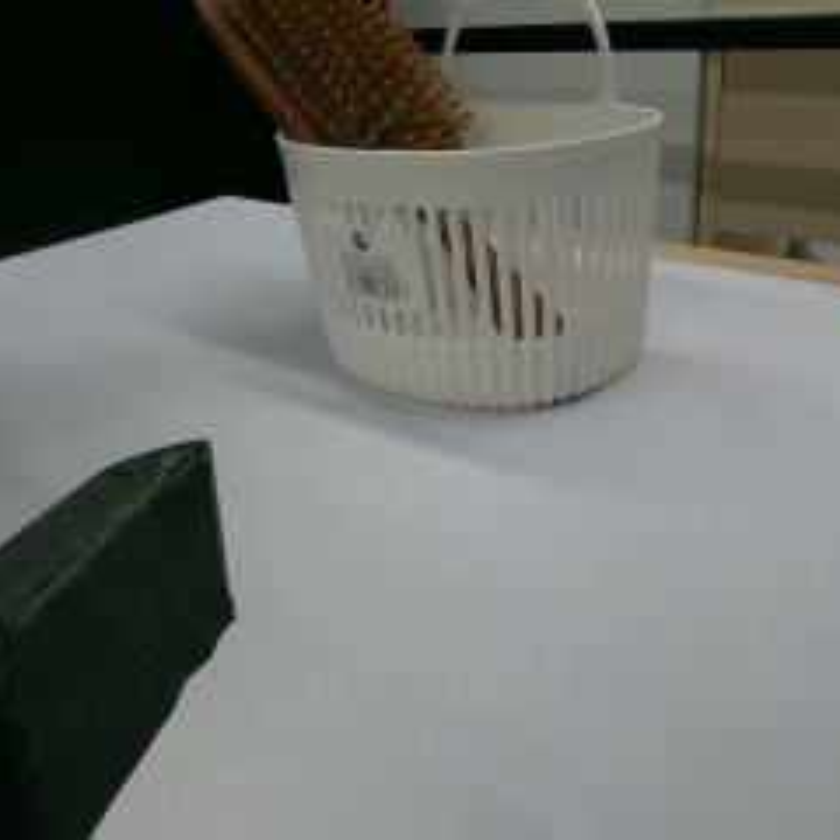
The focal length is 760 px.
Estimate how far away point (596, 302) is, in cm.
29.1
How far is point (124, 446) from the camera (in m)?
0.297
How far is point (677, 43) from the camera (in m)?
1.100
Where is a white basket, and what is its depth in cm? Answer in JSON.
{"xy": [470, 236], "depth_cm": 26.6}
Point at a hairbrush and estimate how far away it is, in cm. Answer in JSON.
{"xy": [348, 85], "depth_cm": 31.4}
